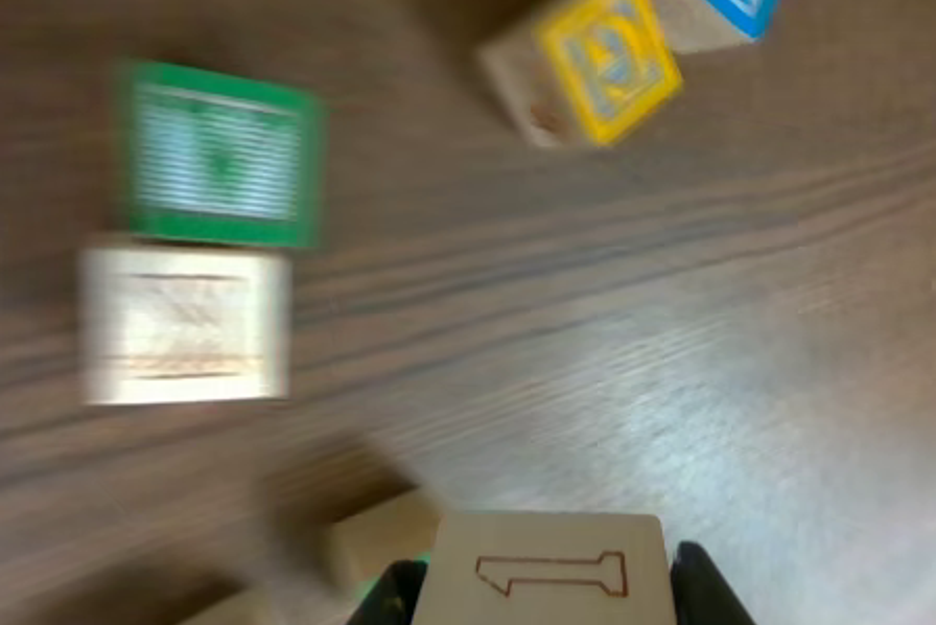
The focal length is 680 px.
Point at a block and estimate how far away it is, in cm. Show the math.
Location: (184, 304)
Opposite edges: (184, 249), (184, 400)
Span in pixels = 400 − 249 = 151 px
Actual span ≈ 3.0 cm
Depth = focal length × actual span / span in pixels = 680 × 3.0 / 151 = 13.5 cm
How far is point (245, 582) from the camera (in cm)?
18.1
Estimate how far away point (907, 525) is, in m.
0.357
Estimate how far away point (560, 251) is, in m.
0.205
